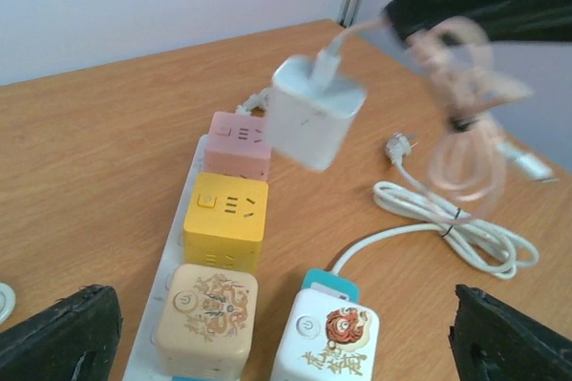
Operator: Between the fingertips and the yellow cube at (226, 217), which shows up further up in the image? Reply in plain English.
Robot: The yellow cube at (226, 217) is further up in the image.
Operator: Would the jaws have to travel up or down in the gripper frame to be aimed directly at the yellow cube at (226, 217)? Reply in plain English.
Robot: In the gripper frame, pointing straight at the yellow cube at (226, 217) requires the gripper to move down.
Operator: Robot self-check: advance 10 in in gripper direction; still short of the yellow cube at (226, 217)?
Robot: No.
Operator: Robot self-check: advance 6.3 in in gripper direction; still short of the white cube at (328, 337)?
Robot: No.
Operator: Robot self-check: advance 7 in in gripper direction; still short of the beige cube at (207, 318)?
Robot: No.
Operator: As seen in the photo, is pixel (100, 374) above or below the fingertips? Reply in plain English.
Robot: Pixel (100, 374) appears below the fingertips in the photo.
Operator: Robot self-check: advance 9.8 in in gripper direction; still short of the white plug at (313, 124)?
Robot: No.
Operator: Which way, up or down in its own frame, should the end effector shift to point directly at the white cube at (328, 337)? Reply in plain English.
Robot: For pointing at the white cube at (328, 337), the required vertical shift in the gripper's own frame is down.
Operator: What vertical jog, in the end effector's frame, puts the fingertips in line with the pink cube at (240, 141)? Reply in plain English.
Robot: The gripper's vertical error to the pink cube at (240, 141), expressed in its own frame, is 1.9 in down.
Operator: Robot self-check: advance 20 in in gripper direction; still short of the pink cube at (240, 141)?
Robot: No.
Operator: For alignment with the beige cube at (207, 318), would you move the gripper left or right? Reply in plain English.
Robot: In the photo, the beige cube at (207, 318) is found to the left of the gripper.
